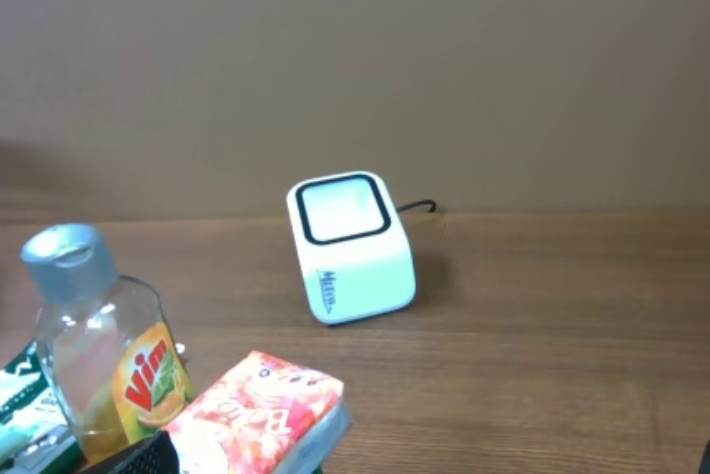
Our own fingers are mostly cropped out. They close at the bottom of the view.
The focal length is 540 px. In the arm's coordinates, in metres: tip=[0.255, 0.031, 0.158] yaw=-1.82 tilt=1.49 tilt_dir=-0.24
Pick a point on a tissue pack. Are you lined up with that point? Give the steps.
Tissue pack: at (251, 434)
Spot straight below the gripper: below the picture
Offset right in the picture ≈ -0.070 m
Offset up in the picture ≈ 0.069 m
Picture right, in the arm's axes = (cos(yaw), sin(yaw)) = (cos(-1.82), sin(-1.82)) = (-0.247, -0.969)
Picture up, in the arm's axes = (-sin(yaw), cos(yaw)) = (0.969, -0.247)
Move = offset right × picture right + offset up × picture up = -0.070 × (-0.247, -0.969) + 0.069 × (0.969, -0.247) = (0.084, 0.051) m
New position = tip + move = (0.255, 0.031) + (0.084, 0.051) = (0.339, 0.082) m
Distance to move = √(0.084² + 0.051²) = 0.098 m
Lined up (within 0.02 m)? 0.098 ≥ 0.02, so no
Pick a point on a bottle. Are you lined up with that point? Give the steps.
Bottle: at (107, 360)
Spot straight below the gripper: below the picture
Offset right in the picture ≈ -0.155 m
Offset up in the picture ≈ 0.122 m
Picture right, in the arm's axes = (cos(yaw), sin(yaw)) = (cos(-1.82), sin(-1.82)) = (-0.247, -0.969)
Picture up, in the arm's axes = (-sin(yaw), cos(yaw)) = (0.969, -0.247)
Move = offset right × picture right + offset up × picture up = -0.155 × (-0.247, -0.969) + 0.122 × (0.969, -0.247) = (0.157, 0.120) m
New position = tip + move = (0.255, 0.031) + (0.157, 0.120) = (0.412, 0.151) m
Distance to move = √(0.157² + 0.120²) = 0.198 m
Lined up (within 0.02 m)? 0.198 ≥ 0.02, so no
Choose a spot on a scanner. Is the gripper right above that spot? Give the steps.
Scanner: at (351, 250)
Spot straight below the gripper: below the picture
Offset right in the picture ≈ -0.081 m
Offset up in the picture ≈ 0.315 m
Picture right, in the arm's axes = (cos(yaw), sin(yaw)) = (cos(-1.82), sin(-1.82)) = (-0.247, -0.969)
Picture up, in the arm's axes = (-sin(yaw), cos(yaw)) = (0.969, -0.247)
Move = offset right × picture right + offset up × picture up = -0.081 × (-0.247, -0.969) + 0.315 × (0.969, -0.247) = (0.325, 0.001) m
New position = tip + move = (0.255, 0.031) + (0.325, 0.001) = (0.580, 0.032) m
Distance to move = √(0.325² + 0.001²) = 0.325 m
Lined up (within 0.02 m)? 0.325 ≥ 0.02, so no
